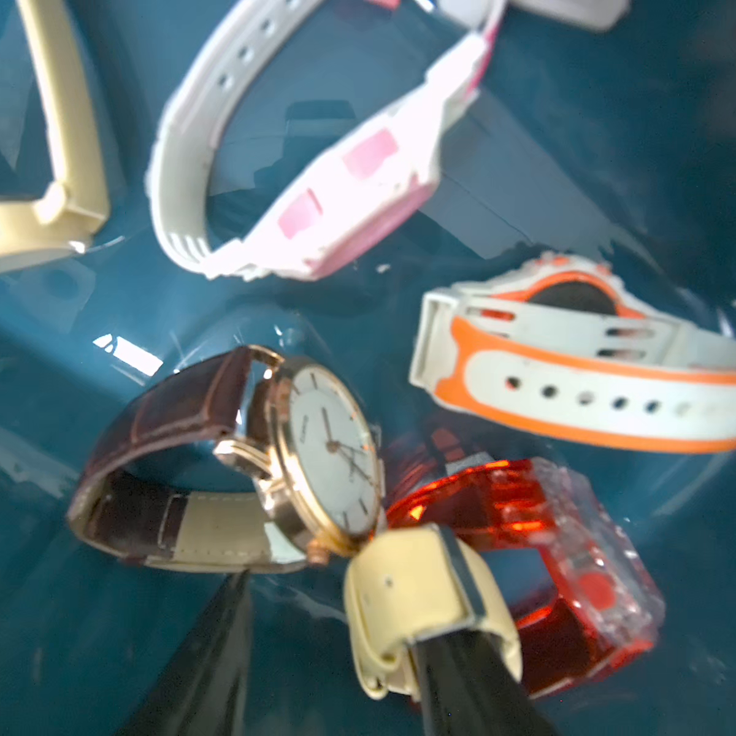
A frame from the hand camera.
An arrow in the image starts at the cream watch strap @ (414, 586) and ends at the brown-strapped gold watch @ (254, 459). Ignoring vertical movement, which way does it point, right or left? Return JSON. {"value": "left"}
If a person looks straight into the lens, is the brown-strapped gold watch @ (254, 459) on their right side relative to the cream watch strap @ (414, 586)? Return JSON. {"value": "yes"}
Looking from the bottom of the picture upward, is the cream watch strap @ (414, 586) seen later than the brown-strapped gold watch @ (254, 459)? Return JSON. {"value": "no"}
